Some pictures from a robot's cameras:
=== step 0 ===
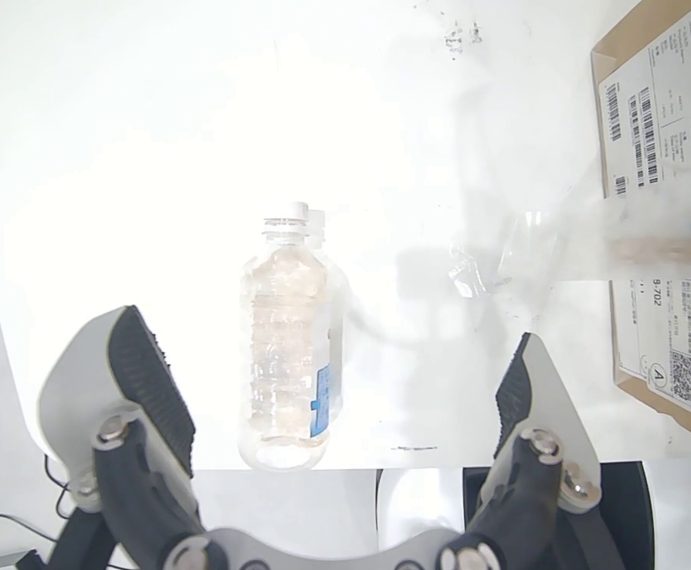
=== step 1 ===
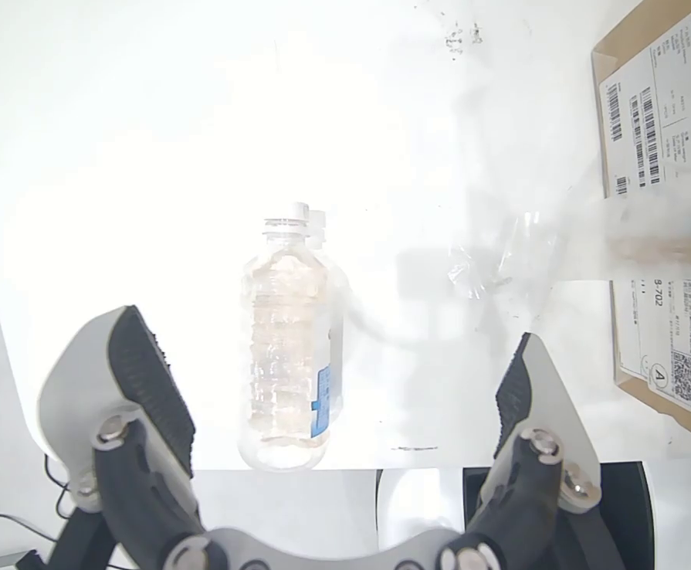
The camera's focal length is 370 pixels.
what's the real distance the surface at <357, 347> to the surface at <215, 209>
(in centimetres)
15.4
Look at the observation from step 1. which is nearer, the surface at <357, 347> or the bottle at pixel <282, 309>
bottle at pixel <282, 309>
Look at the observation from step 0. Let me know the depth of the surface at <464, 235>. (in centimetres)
27.3
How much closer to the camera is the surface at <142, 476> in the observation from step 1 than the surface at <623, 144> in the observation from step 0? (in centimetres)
16.3
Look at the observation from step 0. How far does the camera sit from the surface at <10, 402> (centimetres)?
103.8
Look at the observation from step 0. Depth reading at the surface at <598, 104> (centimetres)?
25.7
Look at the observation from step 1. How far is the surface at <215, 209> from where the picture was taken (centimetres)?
28.7
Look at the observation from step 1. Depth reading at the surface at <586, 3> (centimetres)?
25.3
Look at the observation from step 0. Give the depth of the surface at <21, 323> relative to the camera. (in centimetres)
31.3
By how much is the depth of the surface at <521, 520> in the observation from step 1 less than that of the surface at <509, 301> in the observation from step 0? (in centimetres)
21.0
